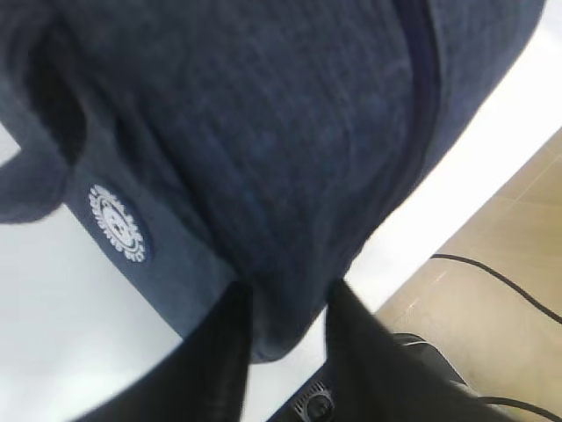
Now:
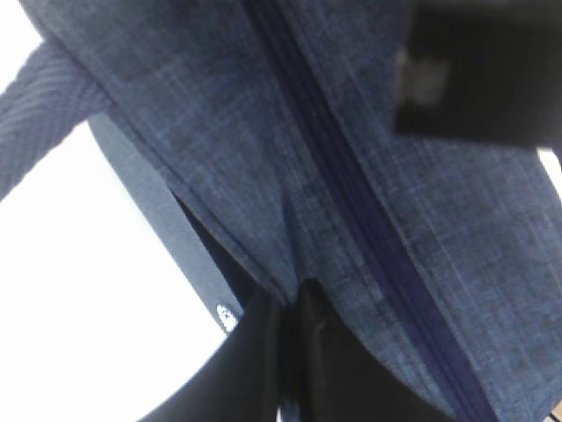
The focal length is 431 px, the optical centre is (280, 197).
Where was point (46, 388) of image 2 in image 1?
out of view
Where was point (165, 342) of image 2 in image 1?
[17, 321]
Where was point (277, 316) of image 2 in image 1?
on the gripper
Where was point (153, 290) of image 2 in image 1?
[5, 255]
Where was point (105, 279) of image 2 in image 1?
out of view
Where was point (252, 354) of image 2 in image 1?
on the gripper
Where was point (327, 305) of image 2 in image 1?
on the gripper
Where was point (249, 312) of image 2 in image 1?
on the gripper
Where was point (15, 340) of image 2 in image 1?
out of view
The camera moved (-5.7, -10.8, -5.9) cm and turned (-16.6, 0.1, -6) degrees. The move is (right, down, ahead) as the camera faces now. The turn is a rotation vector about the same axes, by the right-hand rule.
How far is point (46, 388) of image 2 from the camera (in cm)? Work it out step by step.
Match in image 1: out of view, so can't triangulate
Depth by eye ~ 26.1 cm
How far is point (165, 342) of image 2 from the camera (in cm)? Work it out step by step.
Match in image 1: (17, 321)
Lens distortion: small
With the camera's turn undone = (17, 321) rotated by (16.6, -0.1, 6) degrees = (19, 166)
Disparity in y = 166 - 342 = -176 px
Pixels from centre = 166 - 197 = -31 px
Depth = (focal length * move down - pixels from centre * move ahead) / disparity = (431 * (-10.8) - (-31) * (-5.9)) / (-176) = (-4654.8 - 182.9) / (-176) = -4837.7 / (-176) = 27.5 cm
